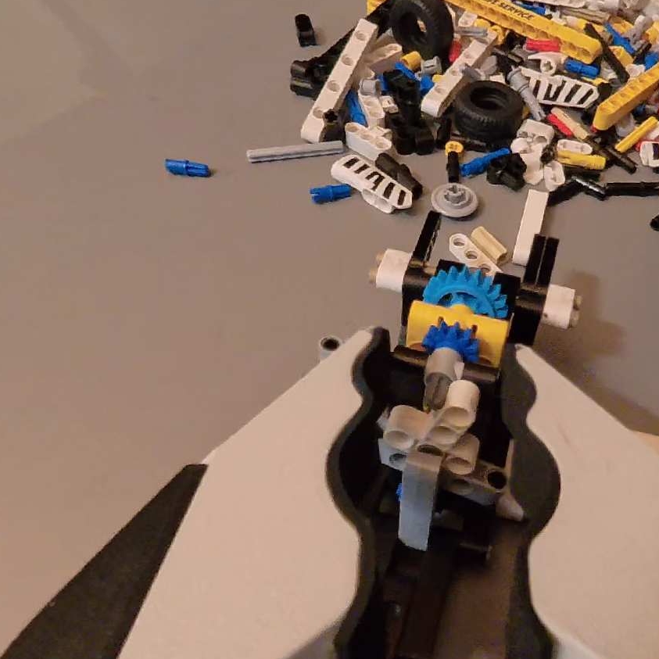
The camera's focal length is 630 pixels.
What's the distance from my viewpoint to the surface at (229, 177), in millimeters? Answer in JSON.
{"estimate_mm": 280}
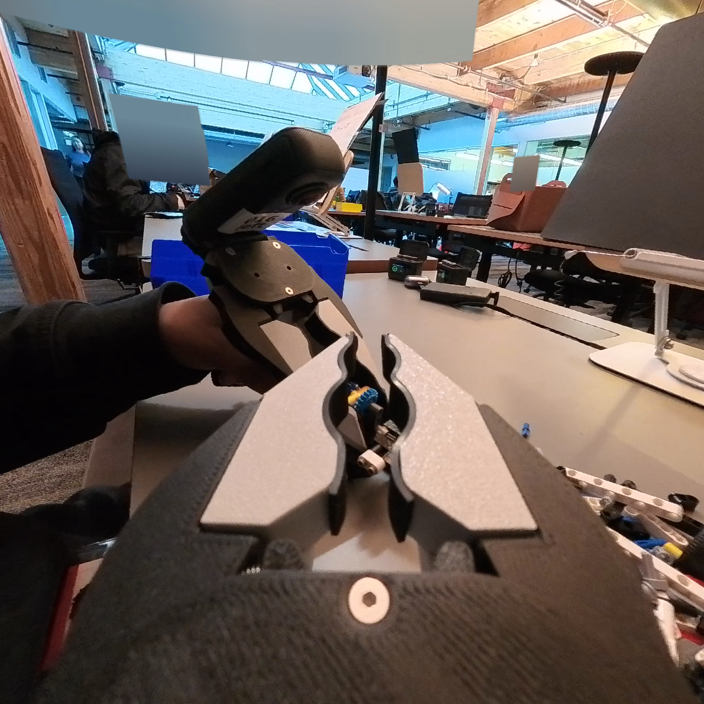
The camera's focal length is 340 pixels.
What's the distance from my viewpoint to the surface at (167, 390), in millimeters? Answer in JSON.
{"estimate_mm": 283}
